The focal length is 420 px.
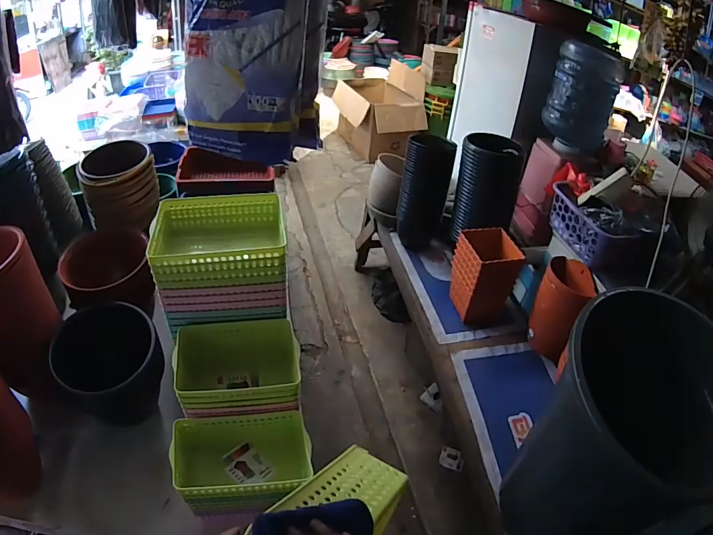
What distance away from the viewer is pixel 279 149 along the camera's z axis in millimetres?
507

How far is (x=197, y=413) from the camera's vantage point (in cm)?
78.6

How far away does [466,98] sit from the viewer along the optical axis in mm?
1835

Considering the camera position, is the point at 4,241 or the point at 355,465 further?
the point at 4,241

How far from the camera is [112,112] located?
231.4 centimetres

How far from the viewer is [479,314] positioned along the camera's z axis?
140.7 cm

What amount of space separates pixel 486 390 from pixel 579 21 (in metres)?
1.539

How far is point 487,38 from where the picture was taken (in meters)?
1.563

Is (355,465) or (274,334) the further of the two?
(274,334)

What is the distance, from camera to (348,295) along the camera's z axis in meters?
2.248

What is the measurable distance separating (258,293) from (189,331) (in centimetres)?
18.7

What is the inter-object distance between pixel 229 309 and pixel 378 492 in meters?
0.523

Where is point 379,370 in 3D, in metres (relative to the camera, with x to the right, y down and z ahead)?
(0.113, 0.475, 1.883)

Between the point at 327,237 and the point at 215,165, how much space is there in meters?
1.038

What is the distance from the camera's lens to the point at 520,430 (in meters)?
1.138

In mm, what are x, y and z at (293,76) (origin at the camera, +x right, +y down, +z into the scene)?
(-70, -227, 455)

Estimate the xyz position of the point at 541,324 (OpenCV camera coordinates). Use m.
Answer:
(0.611, 0.184, 1.267)

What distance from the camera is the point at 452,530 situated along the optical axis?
1.297 meters

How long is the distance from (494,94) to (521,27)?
36.8 centimetres

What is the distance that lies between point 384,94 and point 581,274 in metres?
2.976
